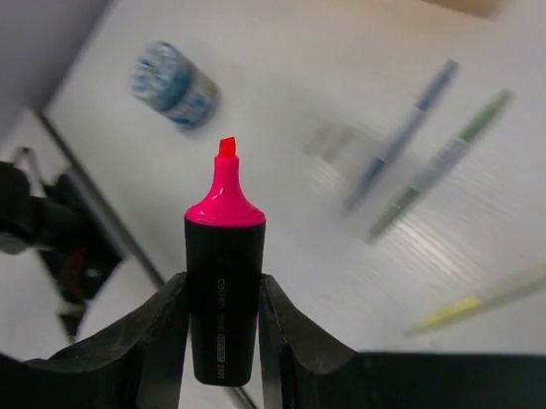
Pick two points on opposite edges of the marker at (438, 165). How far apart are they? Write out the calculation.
True size: about 14.1 cm
Edges: (370, 234), (512, 93)
Size in the image = sqrt((512 - 370)^2 + (234 - 93)^2) = 200 px
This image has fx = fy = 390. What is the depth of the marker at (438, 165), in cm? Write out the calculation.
Distance = focal length * true size / size in the image = 390 * 14.1 / 200 = 27.5 cm
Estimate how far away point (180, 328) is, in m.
0.110
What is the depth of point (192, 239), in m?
0.132
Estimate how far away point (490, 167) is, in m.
0.272
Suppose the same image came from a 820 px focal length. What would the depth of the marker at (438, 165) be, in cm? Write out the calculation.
Distance = focal length * true size / size in the image = 820 * 14.1 / 200 = 57.8 cm
